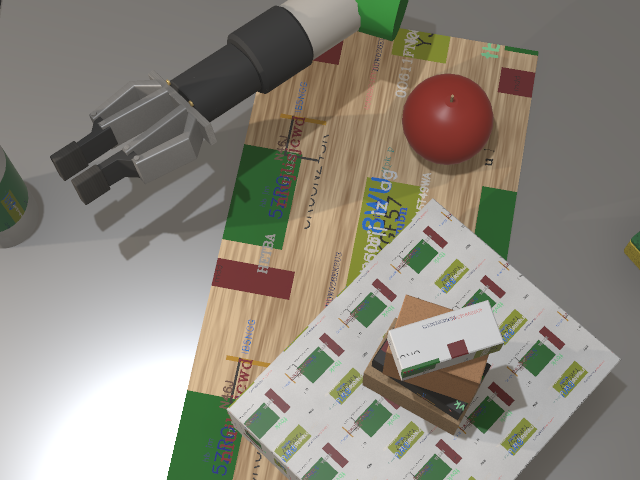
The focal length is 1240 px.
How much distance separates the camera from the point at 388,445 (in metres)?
0.934

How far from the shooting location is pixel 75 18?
1144mm

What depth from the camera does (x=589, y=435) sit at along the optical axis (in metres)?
1.015

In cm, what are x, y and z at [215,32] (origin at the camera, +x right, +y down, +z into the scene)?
(-9.6, -19.1, 113.8)

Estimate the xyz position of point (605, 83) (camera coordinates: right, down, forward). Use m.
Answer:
(0.258, -0.141, 1.118)

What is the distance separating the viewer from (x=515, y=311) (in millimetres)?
967

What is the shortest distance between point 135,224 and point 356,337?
24.0 cm

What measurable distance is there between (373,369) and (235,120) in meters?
0.308

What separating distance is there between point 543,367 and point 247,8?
43.9 centimetres

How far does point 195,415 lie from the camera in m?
1.021

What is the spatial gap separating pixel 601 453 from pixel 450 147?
0.921ft

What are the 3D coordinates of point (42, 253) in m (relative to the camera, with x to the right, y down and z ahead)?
(-0.240, 0.012, 1.070)

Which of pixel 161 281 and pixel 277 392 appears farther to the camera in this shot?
pixel 161 281

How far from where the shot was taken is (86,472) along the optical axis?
1.009 meters

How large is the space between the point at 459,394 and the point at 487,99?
299 mm

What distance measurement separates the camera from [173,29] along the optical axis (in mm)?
1139

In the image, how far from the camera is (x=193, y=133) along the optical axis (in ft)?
3.071

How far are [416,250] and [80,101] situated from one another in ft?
1.143

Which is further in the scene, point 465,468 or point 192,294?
point 192,294

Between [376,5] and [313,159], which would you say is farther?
[313,159]

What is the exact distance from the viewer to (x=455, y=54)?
112.6cm
